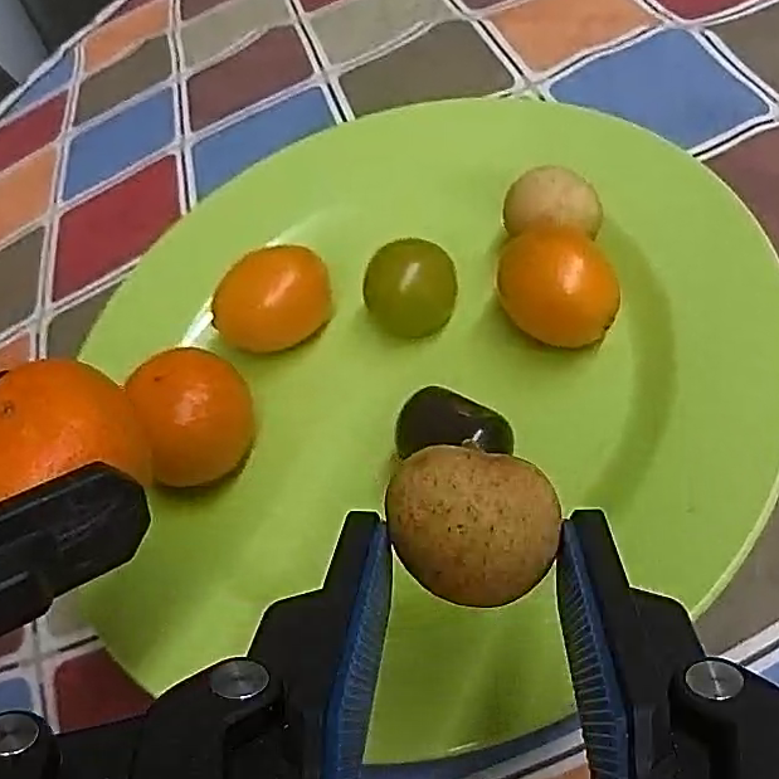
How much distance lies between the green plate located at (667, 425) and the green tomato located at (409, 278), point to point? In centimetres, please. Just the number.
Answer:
8.3
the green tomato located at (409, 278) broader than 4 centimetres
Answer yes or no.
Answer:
no
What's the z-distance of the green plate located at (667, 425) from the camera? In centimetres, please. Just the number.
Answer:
18.5
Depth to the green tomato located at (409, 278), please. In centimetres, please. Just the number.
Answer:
21.9
